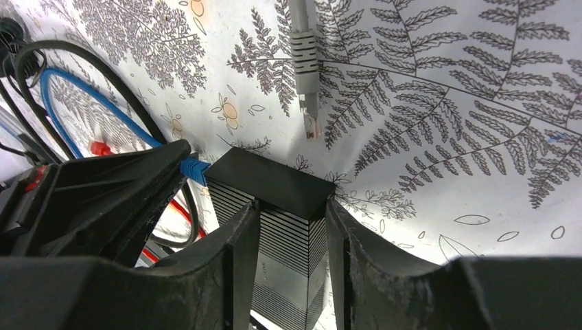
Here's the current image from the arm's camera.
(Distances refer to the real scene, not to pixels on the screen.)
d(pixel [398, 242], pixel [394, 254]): 7.5 centimetres
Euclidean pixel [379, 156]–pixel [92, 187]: 16.7 centimetres
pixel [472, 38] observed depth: 8.6 centimetres
